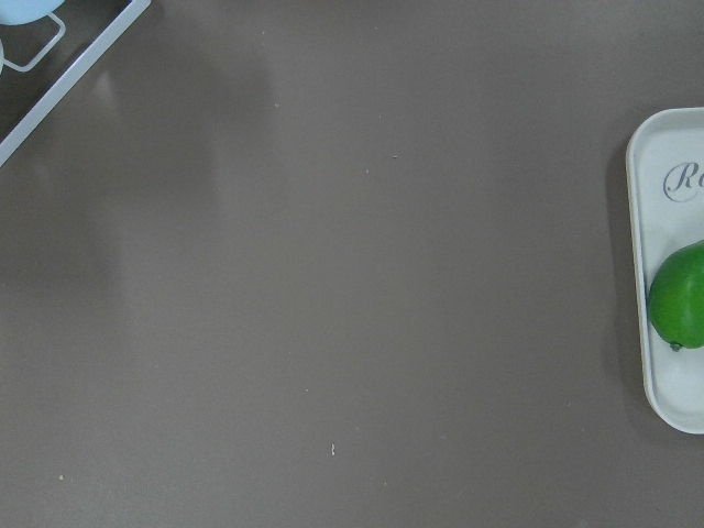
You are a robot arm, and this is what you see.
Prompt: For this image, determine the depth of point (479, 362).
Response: Approximately 0.353 meters.

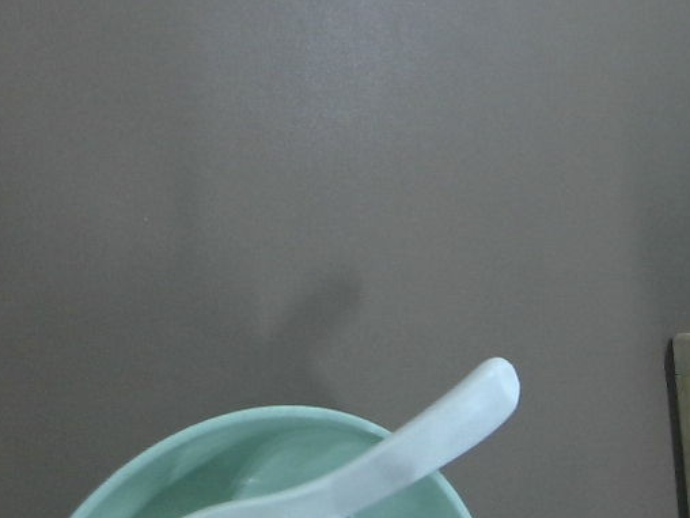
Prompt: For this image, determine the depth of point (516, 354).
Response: Approximately 0.266 meters.

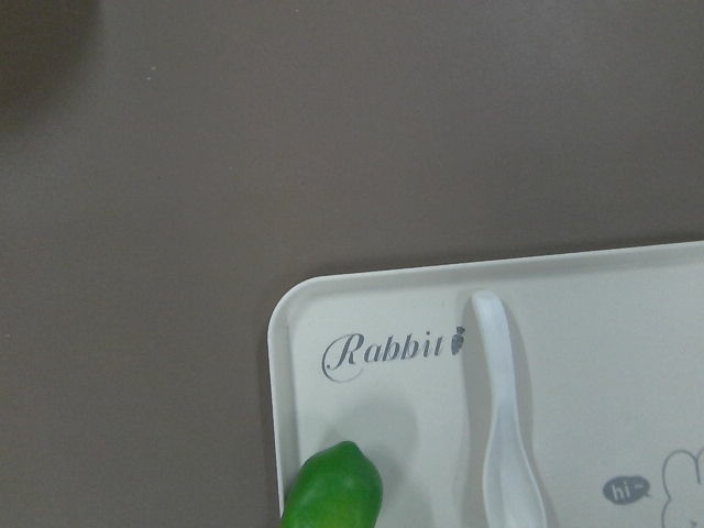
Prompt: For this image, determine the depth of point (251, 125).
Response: Approximately 0.317 meters.

